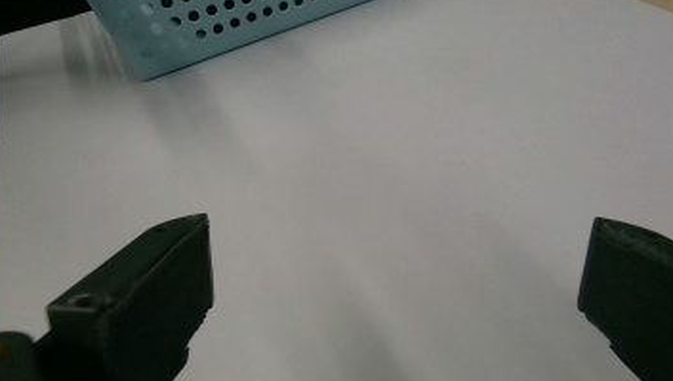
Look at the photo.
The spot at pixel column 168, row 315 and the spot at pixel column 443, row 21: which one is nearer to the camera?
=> the spot at pixel column 168, row 315
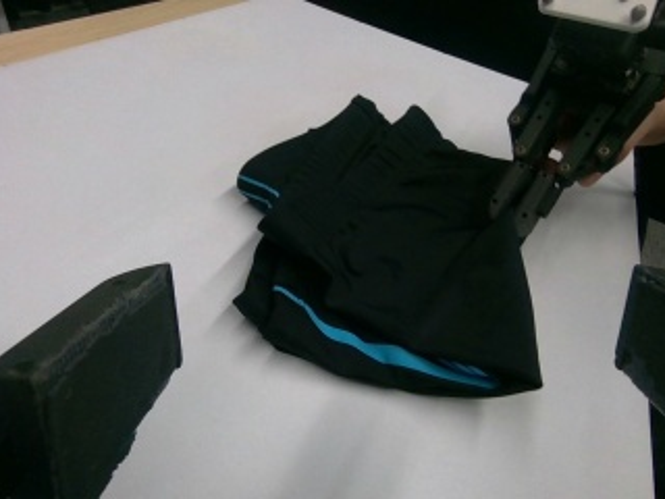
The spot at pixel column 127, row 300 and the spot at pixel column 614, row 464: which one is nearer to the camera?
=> the spot at pixel column 127, row 300
